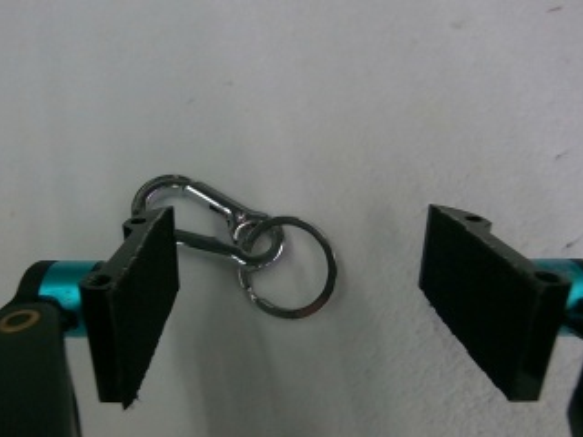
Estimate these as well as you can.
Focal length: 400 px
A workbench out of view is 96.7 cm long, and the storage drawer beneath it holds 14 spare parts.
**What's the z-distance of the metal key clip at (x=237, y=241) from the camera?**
about 5 inches

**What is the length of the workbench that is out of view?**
The workbench is 96.7 cm long.

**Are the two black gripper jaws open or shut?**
The gripper jaws are open, with a gap between them.

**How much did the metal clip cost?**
The photo doesn't show what the clip cost, so I can't tell.

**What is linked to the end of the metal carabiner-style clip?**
A round metal ring is linked to the end of the clip.

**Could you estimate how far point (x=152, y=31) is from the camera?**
about 6 inches

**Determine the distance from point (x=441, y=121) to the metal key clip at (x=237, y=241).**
about 3 inches

